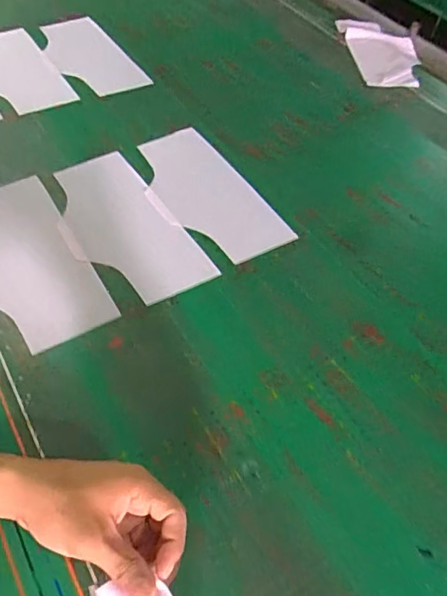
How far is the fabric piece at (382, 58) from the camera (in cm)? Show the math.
Opposite edges: (335, 21), (419, 86)
Physical size ~ 24.7 cm
Size in pixels = sqrt((419 - 335)**2 + (86 - 21)**2) = 106 px
Focal length ~ 480 px
Depth = focal length * physical size / size in pixels = 480 * 24.7 / 106 = 111.8 cm
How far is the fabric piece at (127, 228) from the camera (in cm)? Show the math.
Opposite edges: (68, 167), (175, 294)
Physical size ~ 26.1 cm
Size in pixels = sqrt((175 - 68)**2 + (294 - 167)**2) = 166 px
Depth = focal length * physical size / size in pixels = 480 * 26.1 / 166 = 75.5 cm
